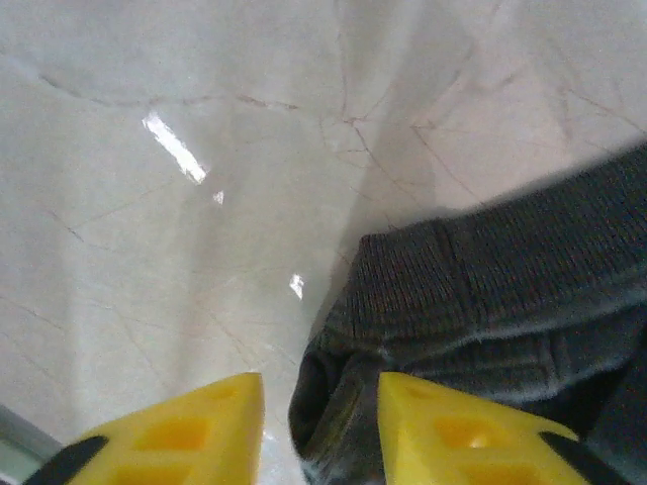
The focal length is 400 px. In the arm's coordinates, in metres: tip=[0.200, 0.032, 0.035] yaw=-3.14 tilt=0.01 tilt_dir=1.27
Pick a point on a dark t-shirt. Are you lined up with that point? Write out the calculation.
Dark t-shirt: pixel (505, 293)
Where the gripper would land: (320, 375)
Error right in the image ≈ 0.040 m
Error up in the image ≈ 0.025 m
Image right, in the arm's axes = (cos(yaw), sin(yaw)) = (cos(-3.14), sin(-3.14)) = (-1.000, -0.002)
Image up, in the arm's axes = (-sin(yaw), cos(yaw)) = (0.002, -1.000)
Move = error right * image right + error up * image up = 0.040 * (-1.000, -0.002) + 0.025 * (0.002, -1.000) = (-0.040, -0.025) m
Target = tip + move = (0.200, 0.032) + (-0.040, -0.025) = (0.160, 0.007) m
Distance to move = sqrt((-0.040)^2 + (-0.025)^2) = 0.047 m
Lined up (within 0.02 m)? 0.047 >= 0.02, so no
